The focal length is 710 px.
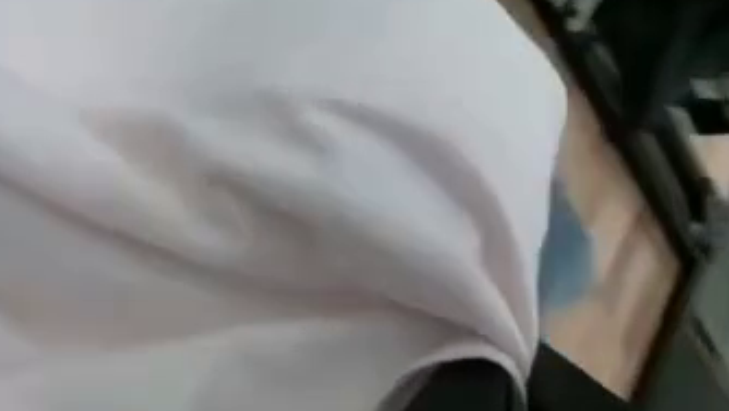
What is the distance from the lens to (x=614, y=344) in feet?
1.956

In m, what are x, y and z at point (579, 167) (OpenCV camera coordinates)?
(0.176, -0.031, 0.569)

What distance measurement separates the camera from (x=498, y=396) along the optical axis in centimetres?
7.9

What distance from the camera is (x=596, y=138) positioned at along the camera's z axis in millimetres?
584

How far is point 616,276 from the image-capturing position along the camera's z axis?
1.963 feet

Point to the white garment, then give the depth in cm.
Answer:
(461, 344), 9.6 cm

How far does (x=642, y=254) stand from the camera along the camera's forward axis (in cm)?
62.6

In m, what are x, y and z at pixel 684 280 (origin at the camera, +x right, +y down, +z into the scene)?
(0.311, 0.073, 0.660)

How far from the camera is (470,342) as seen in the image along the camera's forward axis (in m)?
0.097

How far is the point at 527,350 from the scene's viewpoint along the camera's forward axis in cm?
9.4

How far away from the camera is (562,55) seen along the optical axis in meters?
0.555

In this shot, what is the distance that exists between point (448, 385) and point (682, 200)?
25.09 inches
